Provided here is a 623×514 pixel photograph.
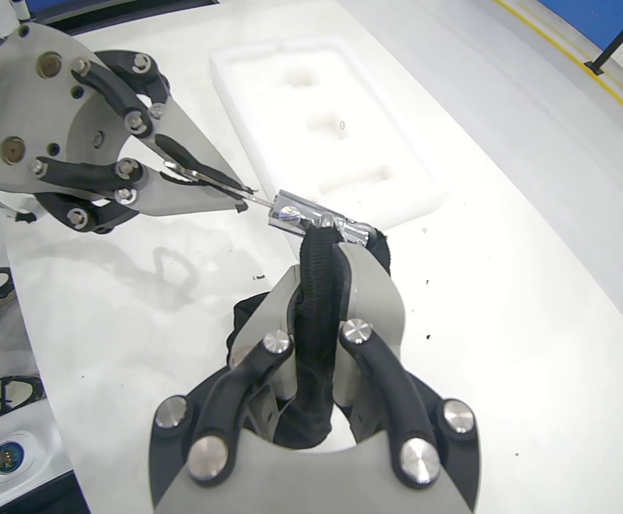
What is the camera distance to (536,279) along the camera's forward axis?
334mm

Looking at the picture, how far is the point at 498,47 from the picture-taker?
162.2 cm

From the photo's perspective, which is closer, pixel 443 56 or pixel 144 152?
pixel 144 152

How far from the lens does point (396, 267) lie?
0.32 meters

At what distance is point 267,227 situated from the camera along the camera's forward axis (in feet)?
1.05

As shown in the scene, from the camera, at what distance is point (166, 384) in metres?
0.25

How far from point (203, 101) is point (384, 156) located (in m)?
0.26

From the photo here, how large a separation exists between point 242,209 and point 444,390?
26.5 cm

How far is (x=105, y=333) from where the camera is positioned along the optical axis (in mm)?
260

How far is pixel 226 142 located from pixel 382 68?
299 millimetres

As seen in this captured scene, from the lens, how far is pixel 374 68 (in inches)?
17.95

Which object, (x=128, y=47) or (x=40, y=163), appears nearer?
(x=40, y=163)

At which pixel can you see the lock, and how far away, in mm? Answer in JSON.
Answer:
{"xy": [297, 213], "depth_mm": 126}

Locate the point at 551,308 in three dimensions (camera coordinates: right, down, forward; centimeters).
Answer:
(29.8, 6.4, 31.9)

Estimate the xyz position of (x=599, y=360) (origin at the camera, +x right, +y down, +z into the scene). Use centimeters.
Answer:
(35.1, 12.6, 29.8)

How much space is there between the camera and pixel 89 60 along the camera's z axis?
0.380ft

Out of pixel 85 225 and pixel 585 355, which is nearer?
pixel 85 225

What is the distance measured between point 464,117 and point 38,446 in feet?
5.95
